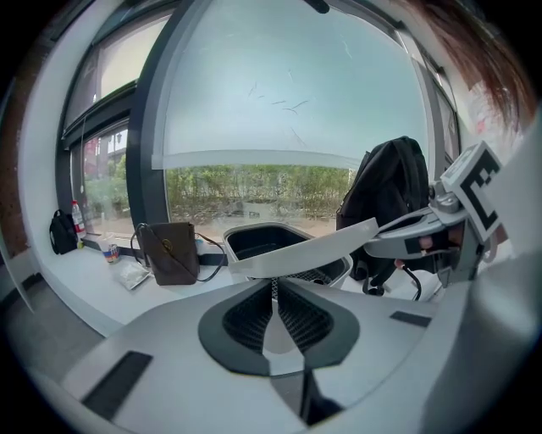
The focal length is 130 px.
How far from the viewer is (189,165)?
0.388 m

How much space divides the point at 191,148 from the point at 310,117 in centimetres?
44.2

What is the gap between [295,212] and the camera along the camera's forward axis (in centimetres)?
51.3

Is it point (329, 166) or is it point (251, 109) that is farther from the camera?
point (329, 166)

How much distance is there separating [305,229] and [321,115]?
18.32 inches

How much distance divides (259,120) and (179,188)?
0.384 m

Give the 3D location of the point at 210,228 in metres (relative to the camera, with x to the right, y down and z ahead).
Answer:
(-0.251, 0.051, 0.485)

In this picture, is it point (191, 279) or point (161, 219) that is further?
point (161, 219)

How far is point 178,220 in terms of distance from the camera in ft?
1.487

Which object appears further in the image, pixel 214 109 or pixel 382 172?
pixel 214 109

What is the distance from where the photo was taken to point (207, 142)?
1.240 feet

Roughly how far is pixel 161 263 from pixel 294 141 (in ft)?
1.908

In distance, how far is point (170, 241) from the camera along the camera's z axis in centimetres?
30.1

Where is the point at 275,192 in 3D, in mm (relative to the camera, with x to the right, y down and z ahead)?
(11, -87, 481)

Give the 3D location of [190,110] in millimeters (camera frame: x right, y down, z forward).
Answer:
(-296, -377, 333)

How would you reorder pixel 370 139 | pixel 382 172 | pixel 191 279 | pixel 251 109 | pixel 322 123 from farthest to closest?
pixel 370 139 → pixel 322 123 → pixel 251 109 → pixel 191 279 → pixel 382 172

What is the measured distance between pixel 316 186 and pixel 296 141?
0.634ft

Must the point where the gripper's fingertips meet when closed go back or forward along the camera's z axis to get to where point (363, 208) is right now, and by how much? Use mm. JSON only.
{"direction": "forward", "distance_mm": 224}

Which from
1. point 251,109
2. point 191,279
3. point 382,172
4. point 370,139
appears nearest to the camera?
point 382,172

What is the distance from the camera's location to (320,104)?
384 mm

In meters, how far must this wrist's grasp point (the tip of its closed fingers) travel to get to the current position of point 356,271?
0.362

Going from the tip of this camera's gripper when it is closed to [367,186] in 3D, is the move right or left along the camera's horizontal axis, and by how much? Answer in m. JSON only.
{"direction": "right", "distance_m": 0.262}

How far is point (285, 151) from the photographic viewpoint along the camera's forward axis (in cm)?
42.2

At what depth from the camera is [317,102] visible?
38.0 centimetres

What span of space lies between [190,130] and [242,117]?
19.2 cm

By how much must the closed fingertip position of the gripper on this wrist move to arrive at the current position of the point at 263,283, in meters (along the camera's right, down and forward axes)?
(-0.015, 0.000, -0.016)

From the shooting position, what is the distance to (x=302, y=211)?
0.517 m
